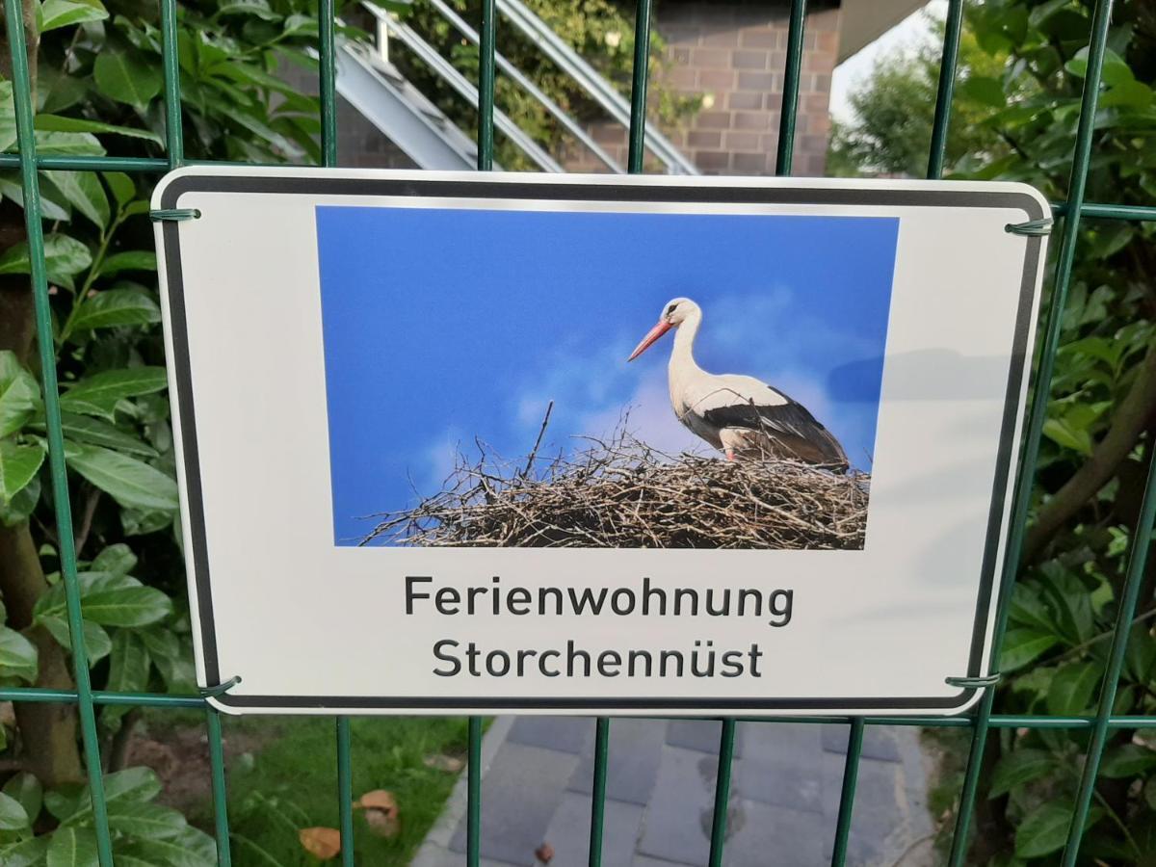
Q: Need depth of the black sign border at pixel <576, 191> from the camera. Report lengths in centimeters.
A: 39.8 cm
